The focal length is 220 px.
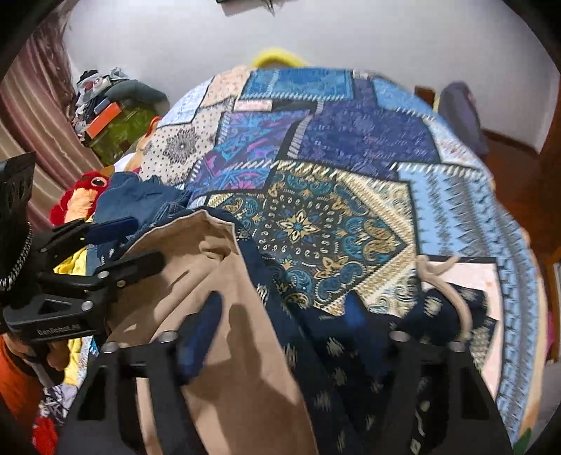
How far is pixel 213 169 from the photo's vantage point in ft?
1.035

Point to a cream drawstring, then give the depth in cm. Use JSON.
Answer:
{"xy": [439, 269], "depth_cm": 15.9}

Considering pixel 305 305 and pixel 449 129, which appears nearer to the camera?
pixel 305 305

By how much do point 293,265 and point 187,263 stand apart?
89 millimetres

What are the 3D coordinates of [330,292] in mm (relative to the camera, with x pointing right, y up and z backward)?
(39, -45, -169)

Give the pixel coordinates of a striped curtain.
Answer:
[32, 105]

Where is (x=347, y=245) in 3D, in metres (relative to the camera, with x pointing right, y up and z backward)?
(0.059, -0.008, -0.189)

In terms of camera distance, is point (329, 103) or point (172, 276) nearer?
point (172, 276)

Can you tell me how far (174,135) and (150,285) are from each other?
18.13 inches

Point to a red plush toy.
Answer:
(84, 189)

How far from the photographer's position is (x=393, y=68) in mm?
814

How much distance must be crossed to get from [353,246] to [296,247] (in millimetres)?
52

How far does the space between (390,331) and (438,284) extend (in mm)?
55

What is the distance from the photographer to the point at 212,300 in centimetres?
10.1

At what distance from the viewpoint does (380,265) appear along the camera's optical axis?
6.91 inches

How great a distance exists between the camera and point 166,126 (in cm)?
46.0

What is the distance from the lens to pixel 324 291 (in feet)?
0.556

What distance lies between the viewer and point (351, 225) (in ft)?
0.663

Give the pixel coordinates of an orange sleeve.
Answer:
(14,378)

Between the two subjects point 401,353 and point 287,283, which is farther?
point 287,283

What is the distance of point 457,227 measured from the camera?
0.570 feet
